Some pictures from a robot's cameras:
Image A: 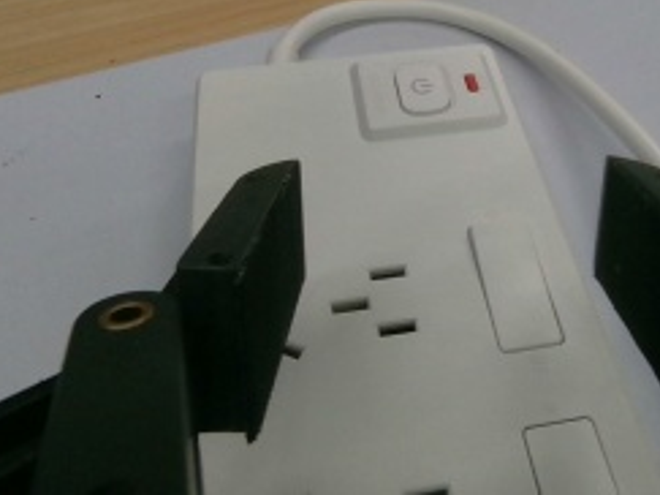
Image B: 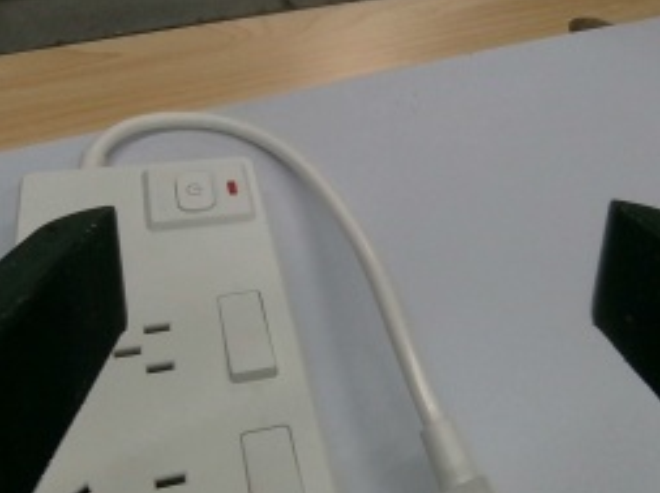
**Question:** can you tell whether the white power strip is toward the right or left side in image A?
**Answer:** Right

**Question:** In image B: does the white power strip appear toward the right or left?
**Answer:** Left

